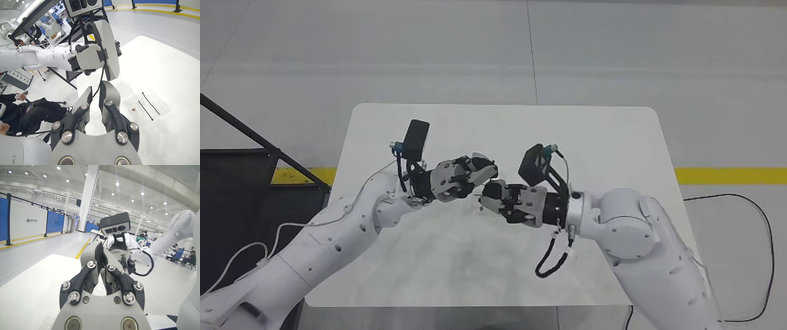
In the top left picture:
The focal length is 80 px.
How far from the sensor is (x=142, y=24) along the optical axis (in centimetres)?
174.4

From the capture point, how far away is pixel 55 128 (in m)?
0.064

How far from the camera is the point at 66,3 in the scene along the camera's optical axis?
11.0 cm

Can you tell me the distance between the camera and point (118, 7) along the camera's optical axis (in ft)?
9.849

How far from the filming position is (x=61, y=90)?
1.600 meters

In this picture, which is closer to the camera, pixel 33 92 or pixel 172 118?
pixel 172 118

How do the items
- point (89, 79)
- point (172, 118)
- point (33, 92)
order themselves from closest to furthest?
point (172, 118), point (89, 79), point (33, 92)

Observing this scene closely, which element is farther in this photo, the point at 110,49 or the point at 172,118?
the point at 172,118

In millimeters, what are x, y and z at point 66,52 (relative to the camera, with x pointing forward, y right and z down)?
(255, -108, -98)

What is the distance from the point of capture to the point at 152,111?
0.274 metres

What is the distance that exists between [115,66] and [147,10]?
10.424 ft

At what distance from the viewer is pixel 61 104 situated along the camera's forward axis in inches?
54.68

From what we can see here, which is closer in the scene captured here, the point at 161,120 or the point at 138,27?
the point at 161,120

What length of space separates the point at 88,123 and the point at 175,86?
1.334 ft

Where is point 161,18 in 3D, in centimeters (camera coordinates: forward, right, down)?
(155.8, 145.8, -147.0)

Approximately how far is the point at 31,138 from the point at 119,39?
2.098 metres

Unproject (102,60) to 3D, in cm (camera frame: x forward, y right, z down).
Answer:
(8.5, 0.4, -2.3)

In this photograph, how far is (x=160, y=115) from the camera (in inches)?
10.10

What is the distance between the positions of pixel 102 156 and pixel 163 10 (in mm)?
2922

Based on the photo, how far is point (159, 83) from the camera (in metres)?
0.312

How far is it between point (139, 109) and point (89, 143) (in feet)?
1.000

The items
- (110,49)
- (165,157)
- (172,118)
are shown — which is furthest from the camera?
(172,118)

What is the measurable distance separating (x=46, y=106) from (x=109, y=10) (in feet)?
14.953
